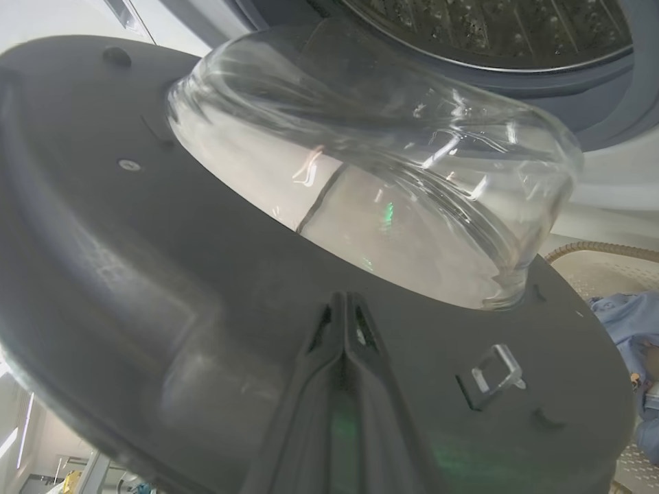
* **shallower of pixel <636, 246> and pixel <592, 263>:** Pixel <636, 246>.
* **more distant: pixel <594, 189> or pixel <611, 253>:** Pixel <611, 253>.
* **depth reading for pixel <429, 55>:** 14 inches.
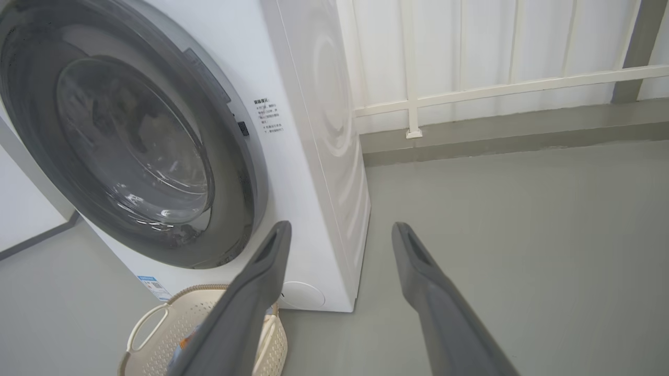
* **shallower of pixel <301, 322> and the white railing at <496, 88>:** Pixel <301, 322>.
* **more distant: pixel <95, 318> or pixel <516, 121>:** Pixel <516, 121>.
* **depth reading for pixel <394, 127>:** 46 inches.
